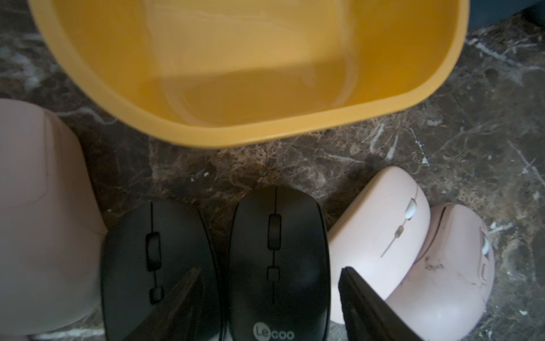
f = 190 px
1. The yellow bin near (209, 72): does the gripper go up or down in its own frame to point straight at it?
up
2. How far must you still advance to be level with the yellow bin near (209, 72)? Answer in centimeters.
approximately 7.5 cm
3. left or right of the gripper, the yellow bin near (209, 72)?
left
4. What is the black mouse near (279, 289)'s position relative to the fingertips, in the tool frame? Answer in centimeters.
right by 0.4 cm, then down by 0.5 cm, then back by 0.2 cm
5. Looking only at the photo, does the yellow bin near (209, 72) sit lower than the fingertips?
no
